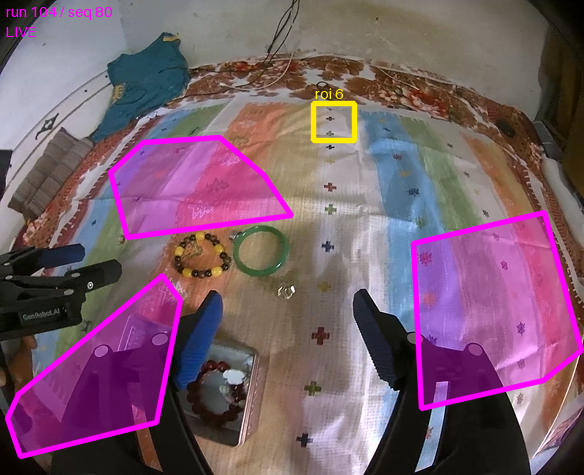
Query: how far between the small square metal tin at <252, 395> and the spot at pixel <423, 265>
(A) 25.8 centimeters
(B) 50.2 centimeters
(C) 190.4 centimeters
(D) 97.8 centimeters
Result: (A) 25.8 centimeters
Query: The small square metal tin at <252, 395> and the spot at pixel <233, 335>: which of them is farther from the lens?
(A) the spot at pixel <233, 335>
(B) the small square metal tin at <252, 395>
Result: (A) the spot at pixel <233, 335>
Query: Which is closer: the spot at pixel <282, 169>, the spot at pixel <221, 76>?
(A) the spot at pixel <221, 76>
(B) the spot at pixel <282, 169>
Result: (B) the spot at pixel <282, 169>
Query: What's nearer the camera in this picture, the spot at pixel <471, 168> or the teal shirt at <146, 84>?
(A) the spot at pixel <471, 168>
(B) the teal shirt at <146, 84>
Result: (A) the spot at pixel <471, 168>
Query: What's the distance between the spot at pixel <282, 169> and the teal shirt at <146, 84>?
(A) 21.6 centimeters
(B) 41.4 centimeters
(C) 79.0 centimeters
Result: (C) 79.0 centimeters
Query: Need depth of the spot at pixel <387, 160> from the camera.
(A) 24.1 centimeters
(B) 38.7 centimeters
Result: (B) 38.7 centimeters
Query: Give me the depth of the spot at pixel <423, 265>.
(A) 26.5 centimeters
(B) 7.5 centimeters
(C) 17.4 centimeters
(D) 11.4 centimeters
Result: (A) 26.5 centimeters
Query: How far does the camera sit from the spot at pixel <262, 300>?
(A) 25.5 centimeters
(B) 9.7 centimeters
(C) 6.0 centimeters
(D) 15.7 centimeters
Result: (A) 25.5 centimeters
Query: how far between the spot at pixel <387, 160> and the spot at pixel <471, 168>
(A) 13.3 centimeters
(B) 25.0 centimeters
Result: (B) 25.0 centimeters
